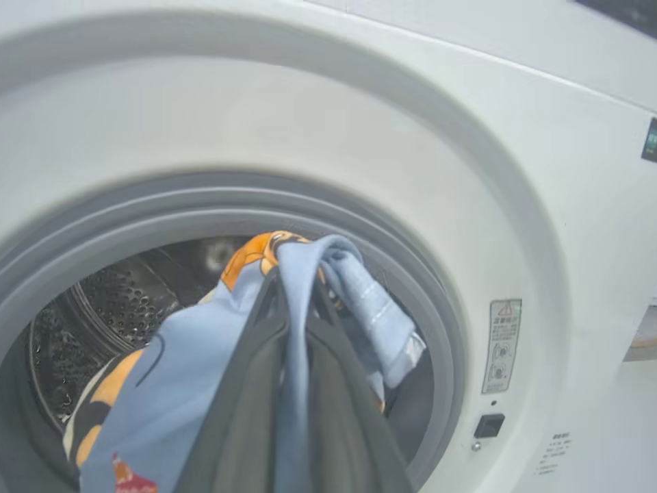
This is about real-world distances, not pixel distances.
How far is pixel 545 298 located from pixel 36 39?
0.312 meters

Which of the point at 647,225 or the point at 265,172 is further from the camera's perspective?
the point at 647,225

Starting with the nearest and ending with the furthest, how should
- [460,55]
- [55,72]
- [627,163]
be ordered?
[55,72]
[460,55]
[627,163]

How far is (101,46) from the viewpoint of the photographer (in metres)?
0.120

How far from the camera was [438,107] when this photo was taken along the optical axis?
173 mm

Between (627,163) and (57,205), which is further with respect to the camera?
(627,163)

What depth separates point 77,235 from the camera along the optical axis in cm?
14.5

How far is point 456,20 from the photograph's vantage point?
0.540ft

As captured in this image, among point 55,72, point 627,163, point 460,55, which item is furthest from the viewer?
point 627,163

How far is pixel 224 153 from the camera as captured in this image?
15.7cm

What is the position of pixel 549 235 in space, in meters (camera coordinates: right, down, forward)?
(0.137, -0.007, 0.218)

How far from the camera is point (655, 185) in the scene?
0.233 m

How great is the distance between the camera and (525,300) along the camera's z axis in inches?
9.83

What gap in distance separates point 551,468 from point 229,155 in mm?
373

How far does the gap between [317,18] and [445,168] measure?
10.4 cm

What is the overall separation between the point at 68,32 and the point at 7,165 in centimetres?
6.3

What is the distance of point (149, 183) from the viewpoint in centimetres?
15.0

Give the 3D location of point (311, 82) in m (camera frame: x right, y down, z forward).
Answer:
(-0.008, -0.077, 0.157)

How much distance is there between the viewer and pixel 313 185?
17.6 centimetres

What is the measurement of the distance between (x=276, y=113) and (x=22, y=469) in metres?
0.282

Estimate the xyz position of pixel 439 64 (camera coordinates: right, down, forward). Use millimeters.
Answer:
(52, -87, 161)

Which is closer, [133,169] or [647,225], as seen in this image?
[133,169]
